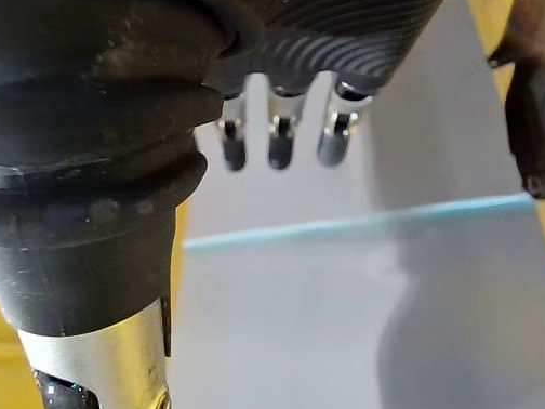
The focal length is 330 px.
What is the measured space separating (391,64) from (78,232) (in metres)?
0.09

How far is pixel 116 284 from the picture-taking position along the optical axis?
69 mm

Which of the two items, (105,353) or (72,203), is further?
(105,353)

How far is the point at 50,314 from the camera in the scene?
0.07 meters

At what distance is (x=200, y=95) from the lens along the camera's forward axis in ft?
0.21

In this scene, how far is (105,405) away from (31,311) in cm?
3.6

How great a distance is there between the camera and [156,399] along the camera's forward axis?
0.10 m

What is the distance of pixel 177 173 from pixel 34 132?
2.7 cm

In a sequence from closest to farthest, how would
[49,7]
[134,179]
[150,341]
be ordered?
[49,7] → [134,179] → [150,341]

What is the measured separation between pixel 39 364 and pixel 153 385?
0.03m

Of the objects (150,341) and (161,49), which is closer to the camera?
(161,49)

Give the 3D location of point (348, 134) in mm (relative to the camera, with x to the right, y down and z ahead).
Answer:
(38, -35, 168)

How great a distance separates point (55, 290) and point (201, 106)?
0.161 ft

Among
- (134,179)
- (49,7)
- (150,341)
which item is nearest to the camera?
(49,7)

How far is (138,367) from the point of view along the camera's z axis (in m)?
0.09

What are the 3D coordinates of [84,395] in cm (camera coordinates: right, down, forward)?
(-4.8, 4.9, 8.0)

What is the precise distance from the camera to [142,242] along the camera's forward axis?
2.70 inches

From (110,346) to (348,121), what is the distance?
5.18 inches

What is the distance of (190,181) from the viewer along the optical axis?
7.0cm

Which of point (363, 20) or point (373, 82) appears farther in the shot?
point (373, 82)

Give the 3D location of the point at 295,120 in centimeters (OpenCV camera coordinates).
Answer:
(1.2, -4.4, 17.3)

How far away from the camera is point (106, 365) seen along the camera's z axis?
79mm

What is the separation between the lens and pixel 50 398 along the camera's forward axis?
7.9 cm
